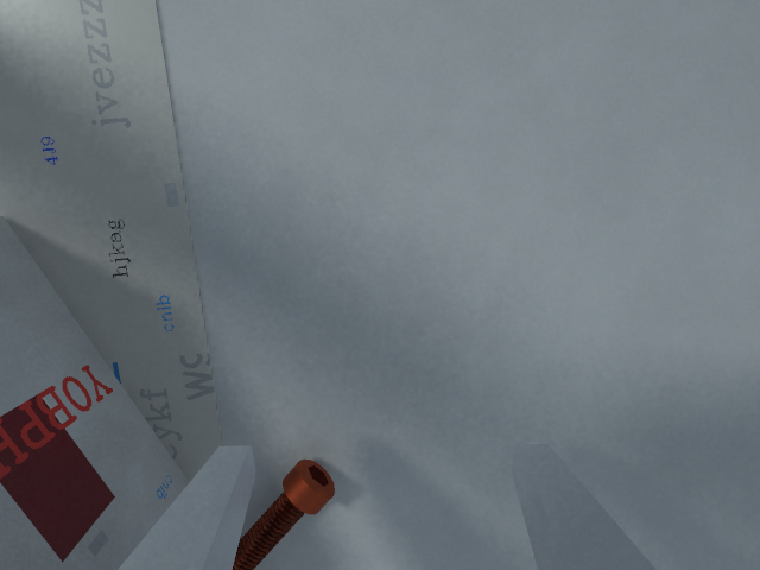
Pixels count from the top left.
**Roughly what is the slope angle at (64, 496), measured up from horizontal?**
90°.

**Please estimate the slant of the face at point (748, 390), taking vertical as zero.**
90°.

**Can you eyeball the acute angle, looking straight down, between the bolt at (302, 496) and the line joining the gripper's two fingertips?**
48°.

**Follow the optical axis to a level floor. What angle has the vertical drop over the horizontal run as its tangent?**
80°.

